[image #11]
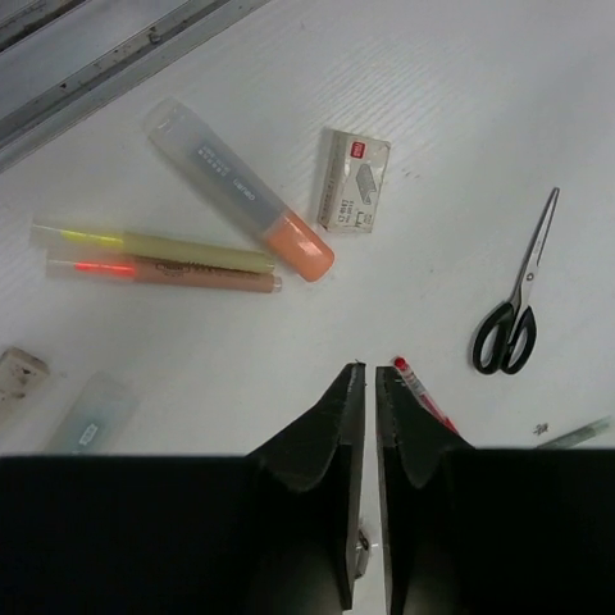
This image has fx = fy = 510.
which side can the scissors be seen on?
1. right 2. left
1
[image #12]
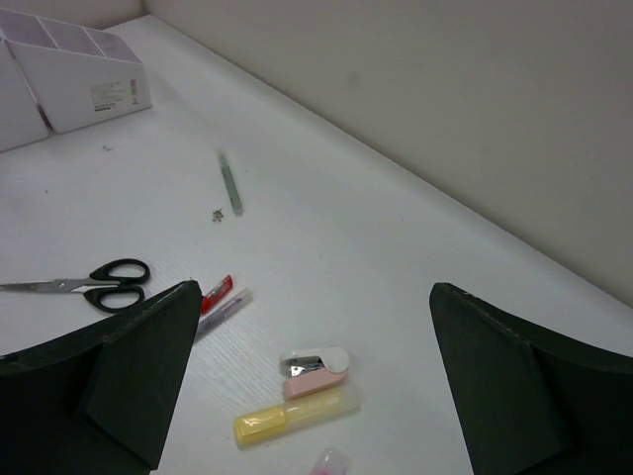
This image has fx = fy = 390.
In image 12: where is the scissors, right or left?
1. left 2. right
1
